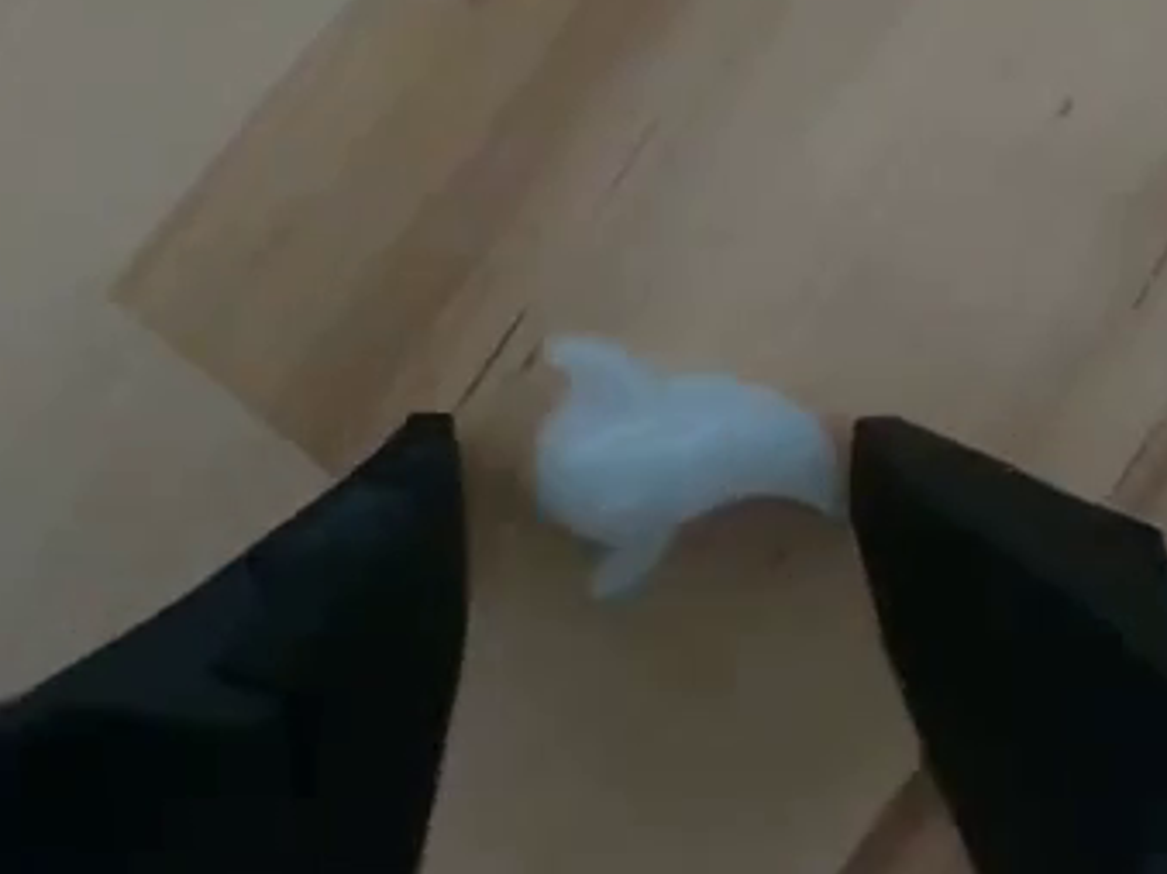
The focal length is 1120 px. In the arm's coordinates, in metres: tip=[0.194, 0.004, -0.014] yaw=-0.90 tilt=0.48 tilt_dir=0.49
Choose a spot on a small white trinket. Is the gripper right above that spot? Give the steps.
Small white trinket: at (655, 469)
Going straight down, the gripper lands at: (682, 465)
Error right in the image: about -0.003 m
Error up in the image: about 0.000 m
Image right, in the arm's axes = (cos(yaw), sin(yaw)) = (cos(-0.90), sin(-0.90)) = (0.622, -0.783)
Image up, in the arm's axes = (-sin(yaw), cos(yaw)) = (0.783, 0.622)
Move = error right * image right + error up * image up = -0.003 * (0.622, -0.783) + 0.000 * (0.783, 0.622) = (-0.002, 0.002) m
Goal = tip + move = (0.194, 0.004) + (-0.002, 0.002) = (0.192, 0.006) m
Length of the move = sqrt((-0.002)^2 + 0.002^2) = 0.003 m
Lined up (within 0.02 m)? 0.003 < 0.02, so yes
